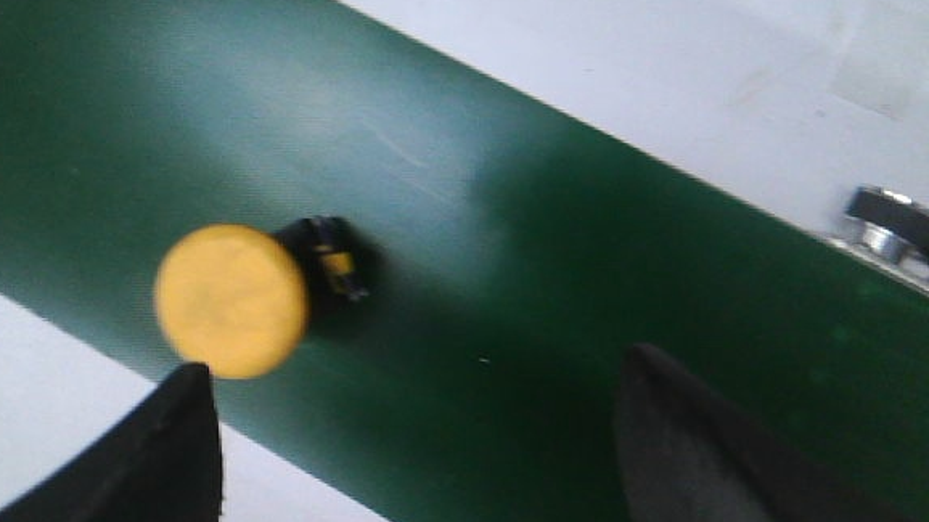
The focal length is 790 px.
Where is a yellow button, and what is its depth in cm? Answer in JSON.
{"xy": [230, 296], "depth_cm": 19.7}
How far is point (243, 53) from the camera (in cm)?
26.9
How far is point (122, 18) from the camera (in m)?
0.276
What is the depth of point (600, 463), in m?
0.254
